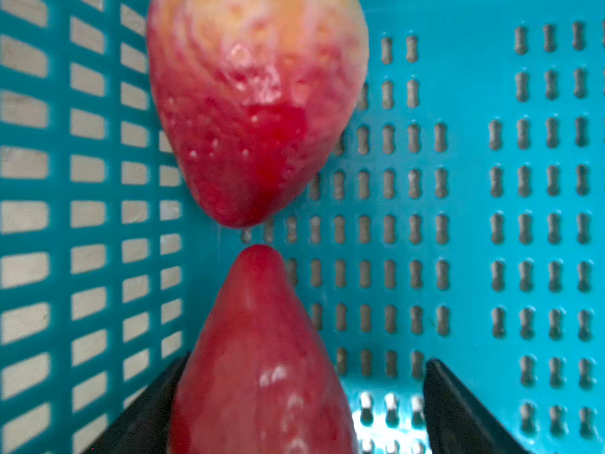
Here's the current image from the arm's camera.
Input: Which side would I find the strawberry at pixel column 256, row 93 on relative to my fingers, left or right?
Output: Left
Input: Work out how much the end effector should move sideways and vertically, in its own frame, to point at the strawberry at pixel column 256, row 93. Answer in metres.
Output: 0.011 m to the left, 0.076 m up
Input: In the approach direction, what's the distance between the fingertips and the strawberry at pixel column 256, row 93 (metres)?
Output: 0.014 m
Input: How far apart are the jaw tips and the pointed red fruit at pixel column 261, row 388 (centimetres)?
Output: 3.0 cm
